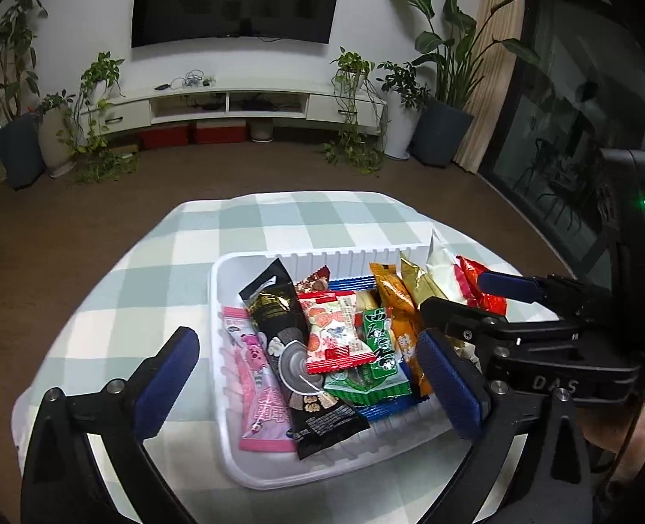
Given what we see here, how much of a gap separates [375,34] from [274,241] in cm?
194.6

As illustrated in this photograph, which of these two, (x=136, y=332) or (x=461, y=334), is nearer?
(x=461, y=334)

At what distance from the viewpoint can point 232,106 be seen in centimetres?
137.1

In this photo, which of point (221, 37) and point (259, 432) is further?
point (221, 37)

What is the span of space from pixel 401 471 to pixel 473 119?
7.969 ft

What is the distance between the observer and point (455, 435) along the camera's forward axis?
0.170 meters

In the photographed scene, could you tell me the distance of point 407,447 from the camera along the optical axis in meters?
0.142

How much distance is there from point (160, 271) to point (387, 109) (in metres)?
1.804

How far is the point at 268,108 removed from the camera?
1441mm

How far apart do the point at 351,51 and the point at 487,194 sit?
1553mm

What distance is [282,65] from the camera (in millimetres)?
1401

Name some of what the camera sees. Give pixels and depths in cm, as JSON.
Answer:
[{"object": "black packet", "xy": [280, 319], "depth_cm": 17.7}, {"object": "red-and-white snack packet", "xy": [334, 338], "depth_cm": 16.9}, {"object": "pink packet", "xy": [256, 387], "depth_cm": 15.7}, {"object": "white tray", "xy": [224, 413], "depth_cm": 13.6}, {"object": "green packet", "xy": [379, 340], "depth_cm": 18.0}]

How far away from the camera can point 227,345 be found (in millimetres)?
177

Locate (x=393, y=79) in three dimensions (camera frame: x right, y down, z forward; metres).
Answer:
(0.506, -1.232, 1.449)

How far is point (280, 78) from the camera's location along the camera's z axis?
1.469 meters

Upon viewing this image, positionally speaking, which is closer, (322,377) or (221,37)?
(322,377)

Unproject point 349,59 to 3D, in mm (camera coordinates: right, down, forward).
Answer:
(188, -1257, 1300)

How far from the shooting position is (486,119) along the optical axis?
1695 millimetres
